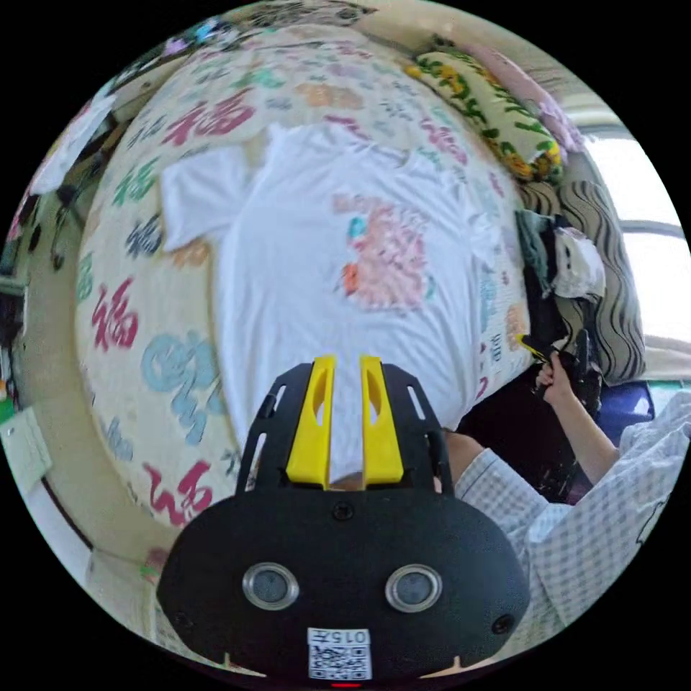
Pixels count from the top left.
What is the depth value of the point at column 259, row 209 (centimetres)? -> Its depth is about 24.1cm.
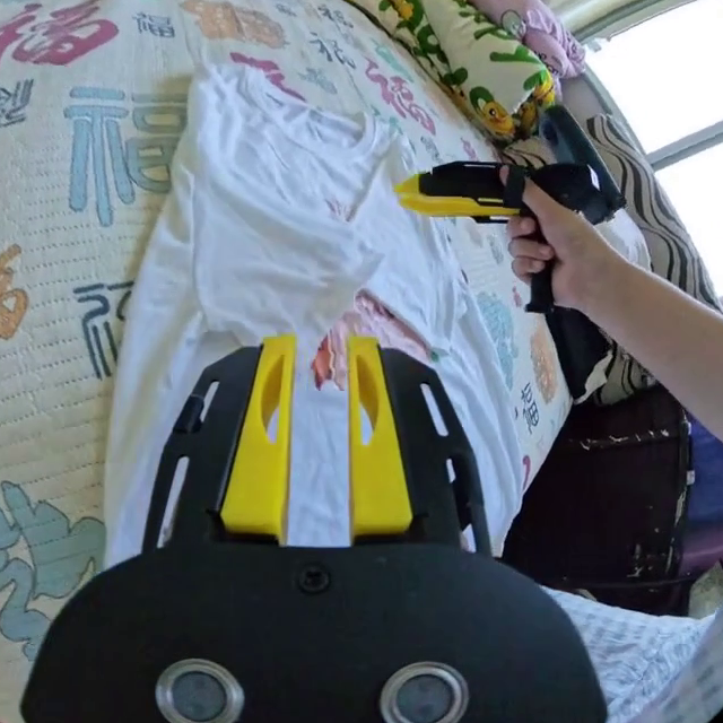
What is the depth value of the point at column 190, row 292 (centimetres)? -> Its depth is about 20.3cm.
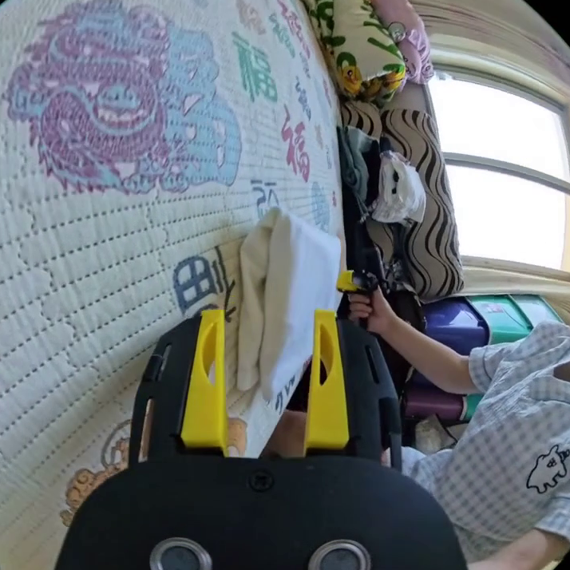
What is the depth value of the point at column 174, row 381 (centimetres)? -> Its depth is about 7.2cm.
